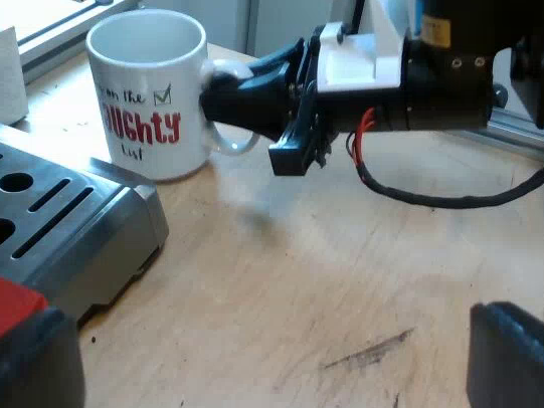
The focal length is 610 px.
- deeper object, the small yellow sticker at (436, 30) vs the spot at (71, 37): spot at (71, 37)
- distance from camera to the spot at (349, 72) (inches): 14.5
- nearer of the spot at (280, 44) and the spot at (71, 256): spot at (71, 256)
